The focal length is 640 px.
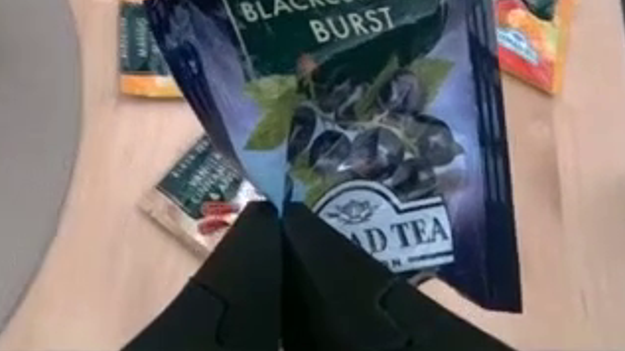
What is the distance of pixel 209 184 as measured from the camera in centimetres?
29.2

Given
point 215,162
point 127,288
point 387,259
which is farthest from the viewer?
point 215,162

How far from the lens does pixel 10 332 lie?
0.808 ft

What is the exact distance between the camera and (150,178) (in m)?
0.287

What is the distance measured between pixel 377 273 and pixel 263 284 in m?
0.014

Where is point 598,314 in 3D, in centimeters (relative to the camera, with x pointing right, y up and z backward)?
(13.7, -6.7, -33.8)

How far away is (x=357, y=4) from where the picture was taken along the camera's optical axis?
0.108 meters

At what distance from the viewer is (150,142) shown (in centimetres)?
29.3

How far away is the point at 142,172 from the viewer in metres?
0.287

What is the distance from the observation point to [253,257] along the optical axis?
3.28 inches

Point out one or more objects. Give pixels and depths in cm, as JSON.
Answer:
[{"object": "dark blue tea sachet", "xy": [353, 99], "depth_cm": 11.0}]

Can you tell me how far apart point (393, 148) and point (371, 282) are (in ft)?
0.135

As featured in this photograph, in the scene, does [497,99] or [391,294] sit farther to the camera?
[497,99]

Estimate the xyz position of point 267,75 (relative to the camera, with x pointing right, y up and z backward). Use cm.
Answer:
(-0.8, 1.6, -10.2)

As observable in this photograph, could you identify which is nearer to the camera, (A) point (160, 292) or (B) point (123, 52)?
(A) point (160, 292)

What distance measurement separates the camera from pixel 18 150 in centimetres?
27.1

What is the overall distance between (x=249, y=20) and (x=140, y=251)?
7.66 inches
